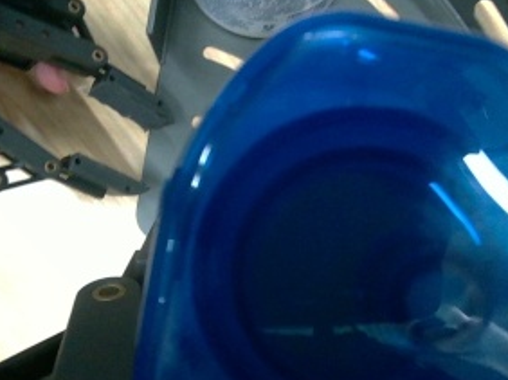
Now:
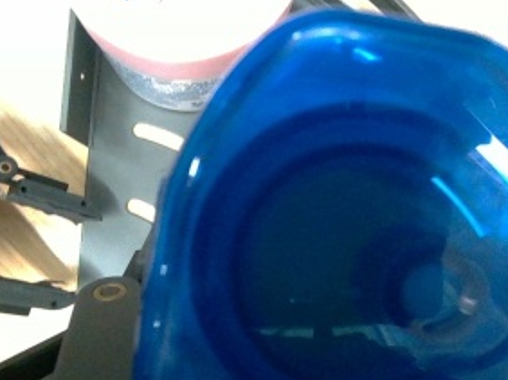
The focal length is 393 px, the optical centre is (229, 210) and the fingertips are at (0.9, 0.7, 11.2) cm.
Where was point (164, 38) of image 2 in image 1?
out of view
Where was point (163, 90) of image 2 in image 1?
[239, 7]
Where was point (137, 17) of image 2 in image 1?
out of view
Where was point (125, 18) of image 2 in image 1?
out of view
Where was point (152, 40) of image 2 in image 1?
out of view
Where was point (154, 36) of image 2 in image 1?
out of view
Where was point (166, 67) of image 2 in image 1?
out of view
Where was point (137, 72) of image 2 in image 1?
out of view
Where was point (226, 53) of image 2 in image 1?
out of view
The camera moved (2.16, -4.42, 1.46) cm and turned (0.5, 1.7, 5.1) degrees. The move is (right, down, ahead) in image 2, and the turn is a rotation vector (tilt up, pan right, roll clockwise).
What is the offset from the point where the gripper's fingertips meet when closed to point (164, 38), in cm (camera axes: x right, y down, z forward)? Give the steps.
In image 1: out of view, so can't triangulate
Depth by eye: about 14.2 cm
Right of the camera = (x - centre x) * depth / focal length = (164 - 229) * 14.2 / 393 = -2.3 cm
Down from the camera = (y - centre y) * depth / focal length = (38 - 210) * 14.2 / 393 = -6.2 cm
Offset = (right, down, depth) - fingertips = (-2.3, -6.2, 14.2) - (0.9, 0.7, 11.2) = (-3.2, -6.9, 3.0) cm
Would closing now pinch that exact spot? no
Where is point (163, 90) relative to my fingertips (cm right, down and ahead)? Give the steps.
In image 1: (239, 7)
Lens distortion: small
Without the rotation = (239, 7) rotated by (-0.5, -1.7, -5.1) degrees = (209, 12)
Parallax in y = 12 - 90 = -78 px
Pixels from centre = 12 - 210 = -198 px
Depth = (focal length * move down - pixels from centre * move ahead) / parallax = (393 * (-4.42) - (-198) * 1.46) / (-78) = (-1737.06 - (-289.08)) / (-78) = -1447.98 / (-78) = 18.6 cm
Right of the camera = (x - centre x) * depth / focal length = (163 - 229) * 18.6 / 393 = -3.1 cm
Down from the camera = (y - centre y) * depth / focal length = (90 - 210) * 18.6 / 393 = -5.7 cm
Offset = (right, down, depth) - fingertips = (-3.1, -5.7, 18.6) - (0.9, 0.7, 11.2) = (-4.0, -6.4, 7.4) cm
Would closing now pinch that exact spot? no
